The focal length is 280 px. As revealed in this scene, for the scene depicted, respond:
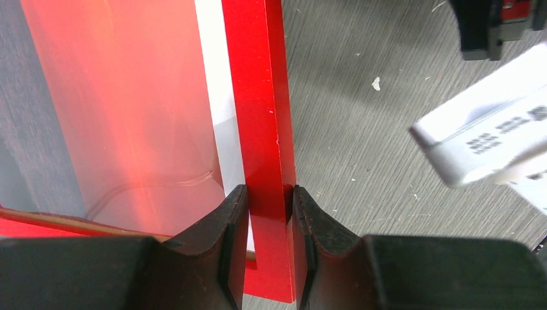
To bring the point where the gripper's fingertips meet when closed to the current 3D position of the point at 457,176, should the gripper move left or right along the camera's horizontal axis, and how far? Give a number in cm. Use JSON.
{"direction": "right", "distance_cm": 5.6}

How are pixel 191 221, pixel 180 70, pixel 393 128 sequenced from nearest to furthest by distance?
pixel 180 70, pixel 191 221, pixel 393 128

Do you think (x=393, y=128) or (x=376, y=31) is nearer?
(x=376, y=31)

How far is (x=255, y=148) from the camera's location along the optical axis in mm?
127

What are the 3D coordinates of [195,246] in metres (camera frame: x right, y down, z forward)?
(-0.020, 0.022, 0.070)

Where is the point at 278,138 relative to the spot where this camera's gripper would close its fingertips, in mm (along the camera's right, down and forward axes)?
(5, -26, -27)

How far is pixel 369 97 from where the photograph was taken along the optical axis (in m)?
0.221

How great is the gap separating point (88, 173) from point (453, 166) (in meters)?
0.227

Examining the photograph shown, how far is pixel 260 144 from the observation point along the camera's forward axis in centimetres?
12.5

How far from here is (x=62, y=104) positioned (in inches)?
7.38

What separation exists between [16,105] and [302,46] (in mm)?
222

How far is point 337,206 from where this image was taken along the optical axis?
25.7 cm

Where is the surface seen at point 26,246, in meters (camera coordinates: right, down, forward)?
(-0.030, 0.011, 0.033)

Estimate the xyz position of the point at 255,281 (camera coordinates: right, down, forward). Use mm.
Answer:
(-10, 70, 157)

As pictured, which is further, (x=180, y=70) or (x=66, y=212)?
(x=66, y=212)

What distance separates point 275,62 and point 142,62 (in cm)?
8.1

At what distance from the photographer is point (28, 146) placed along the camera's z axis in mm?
222

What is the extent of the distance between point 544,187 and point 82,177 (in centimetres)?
25.5

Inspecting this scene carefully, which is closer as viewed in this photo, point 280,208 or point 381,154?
point 280,208

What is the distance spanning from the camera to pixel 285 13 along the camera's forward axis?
0.208 metres

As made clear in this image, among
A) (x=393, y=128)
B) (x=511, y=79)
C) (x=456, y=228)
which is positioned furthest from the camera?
(x=456, y=228)

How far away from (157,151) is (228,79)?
7.2 cm

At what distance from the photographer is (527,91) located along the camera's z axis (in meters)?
0.071

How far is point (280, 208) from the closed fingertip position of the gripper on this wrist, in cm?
1.8

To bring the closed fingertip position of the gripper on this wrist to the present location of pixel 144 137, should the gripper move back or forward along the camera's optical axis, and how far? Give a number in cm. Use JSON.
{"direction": "forward", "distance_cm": 2.2}

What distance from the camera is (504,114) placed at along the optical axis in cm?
7.4

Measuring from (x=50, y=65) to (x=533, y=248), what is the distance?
1.336 ft
